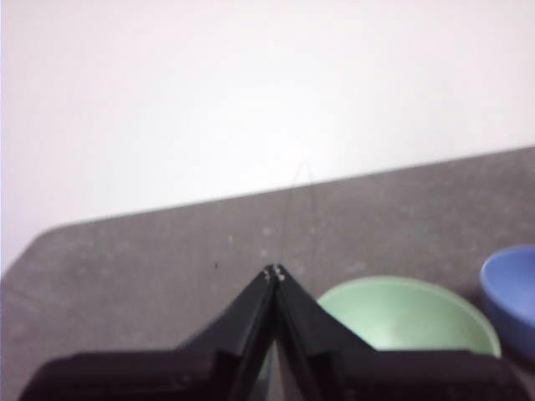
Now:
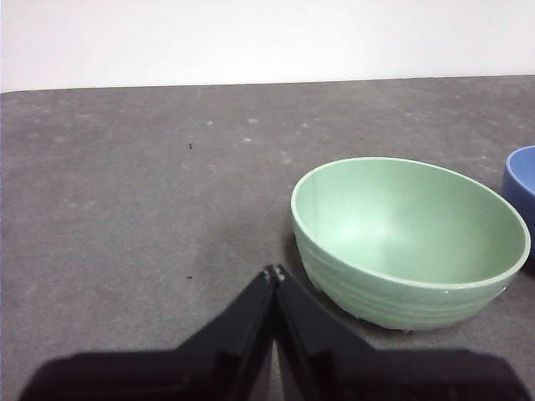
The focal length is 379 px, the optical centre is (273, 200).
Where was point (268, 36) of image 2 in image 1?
[272, 152]
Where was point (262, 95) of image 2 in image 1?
[272, 203]
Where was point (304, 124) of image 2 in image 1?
[312, 230]
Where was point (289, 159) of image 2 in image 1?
[302, 269]
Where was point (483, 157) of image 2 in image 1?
[473, 248]
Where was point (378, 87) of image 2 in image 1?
[374, 181]
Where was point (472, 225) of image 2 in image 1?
[456, 335]
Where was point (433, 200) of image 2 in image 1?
[422, 312]
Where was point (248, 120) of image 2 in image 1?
[263, 232]
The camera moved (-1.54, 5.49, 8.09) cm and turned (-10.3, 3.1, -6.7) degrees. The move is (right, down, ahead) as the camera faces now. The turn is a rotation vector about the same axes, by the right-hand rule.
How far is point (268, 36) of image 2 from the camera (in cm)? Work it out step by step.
In image 1: (272, 152)
Lens distortion: small
With the camera's turn undone = (272, 152) rotated by (10.3, -3.1, 6.7) degrees = (261, 79)
Parallax in y = 79 - 36 = 43 px
Pixels from centre = 79 - 200 = -121 px
Depth = (focal length * move down - pixels from centre * move ahead) / parallax = (379 * 5.49 - (-121) * 8.09) / 43 = (2080.71 - (-978.89)) / 43 = 3059.6 / 43 = 71.2 cm
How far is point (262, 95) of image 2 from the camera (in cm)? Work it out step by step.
In image 1: (272, 203)
Lens distortion: small
With the camera's turn undone = (272, 203) rotated by (10.3, -3.1, 6.7) degrees = (255, 133)
Parallax in y = 133 - 95 = 38 px
Pixels from centre = 133 - 200 = -67 px
Depth = (focal length * move down - pixels from centre * move ahead) / parallax = (379 * 5.49 - (-67) * 8.09) / 38 = (2080.71 - (-542.03)) / 38 = 2622.74 / 38 = 69.0 cm
